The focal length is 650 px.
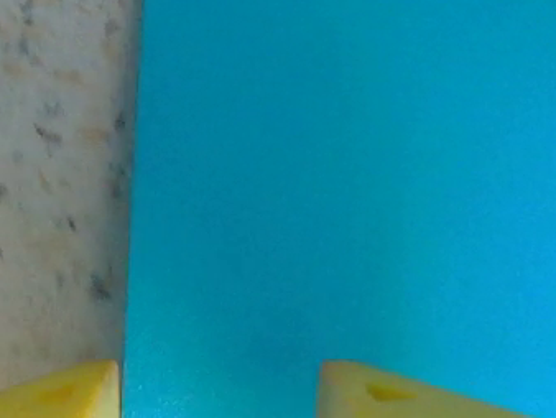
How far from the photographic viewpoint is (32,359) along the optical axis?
9.8 cm

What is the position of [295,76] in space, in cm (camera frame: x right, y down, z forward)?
(0.3, -2.1, 10.3)

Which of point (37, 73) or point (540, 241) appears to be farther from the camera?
point (540, 241)

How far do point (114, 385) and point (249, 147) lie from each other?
4.1 centimetres

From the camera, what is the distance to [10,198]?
0.09 metres

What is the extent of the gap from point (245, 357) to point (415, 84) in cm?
5.4

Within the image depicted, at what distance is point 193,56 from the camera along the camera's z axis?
9.6cm

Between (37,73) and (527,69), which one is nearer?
(37,73)

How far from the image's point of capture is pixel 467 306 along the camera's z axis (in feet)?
0.41

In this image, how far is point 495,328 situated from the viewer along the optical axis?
12.8 centimetres

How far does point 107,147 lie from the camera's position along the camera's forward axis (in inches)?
3.72

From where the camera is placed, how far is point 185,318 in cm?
10.6

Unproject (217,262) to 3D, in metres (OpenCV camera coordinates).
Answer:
(-0.010, 0.009, 0.105)

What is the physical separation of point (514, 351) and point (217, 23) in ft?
0.28

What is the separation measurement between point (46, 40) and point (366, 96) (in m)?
0.05

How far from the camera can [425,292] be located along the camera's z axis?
12.1cm

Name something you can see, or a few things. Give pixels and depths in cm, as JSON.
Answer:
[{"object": "paper", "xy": [405, 83], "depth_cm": 11.0}]
